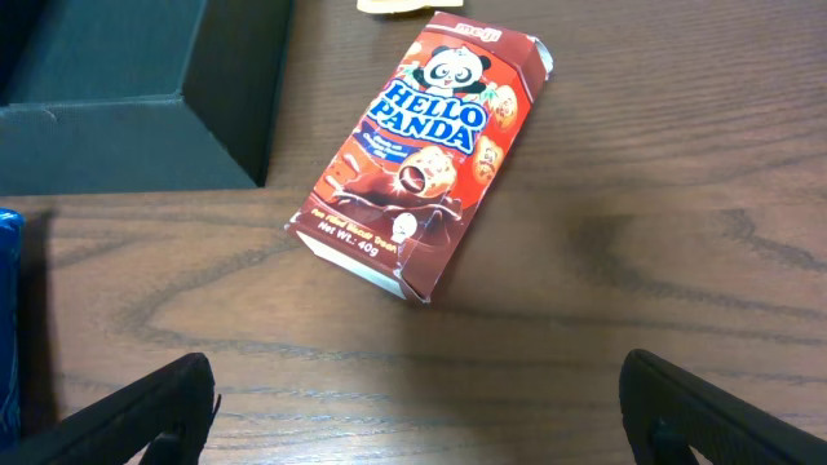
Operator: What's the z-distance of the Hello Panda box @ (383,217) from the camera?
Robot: I'd estimate 0.178 meters.
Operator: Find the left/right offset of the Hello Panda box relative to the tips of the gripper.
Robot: 0.012 meters to the left, more or less.
